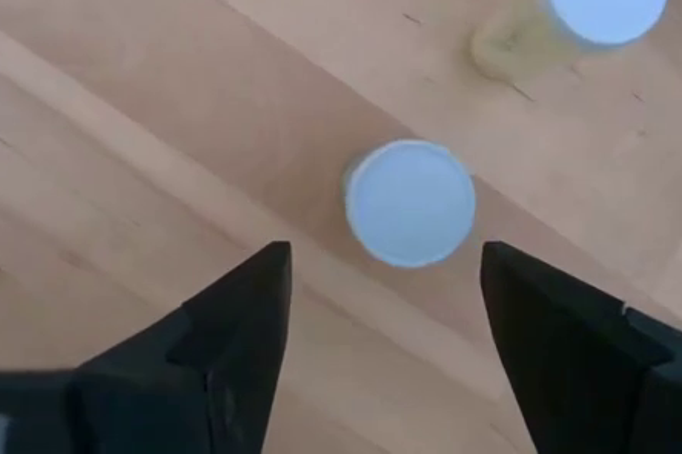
### Move the end effector until it points at the white-capped bottle — how far in each direction, sideways and vertical? Use m. Answer in JSON. Positive means right and up.
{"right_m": 0.001, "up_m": 0.016}

